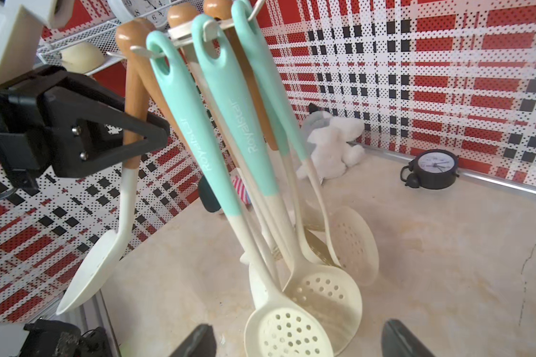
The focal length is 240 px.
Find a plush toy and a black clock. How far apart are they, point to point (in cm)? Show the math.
Plush toy: pixel (328, 131), depth ~ 58.3 cm
Black clock: pixel (433, 167), depth ~ 53.5 cm
Offset in the image plane ~ 24.4 cm
Depth offset = 58.3 - 53.5 = 4.8 cm
Straight-line distance = sqrt(offset in the image plane**2 + depth offset**2) = sqrt(24.4**2 + 4.8**2) = 24.9 cm
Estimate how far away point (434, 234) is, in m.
0.47
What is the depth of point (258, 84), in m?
0.17
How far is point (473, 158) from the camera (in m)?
0.56
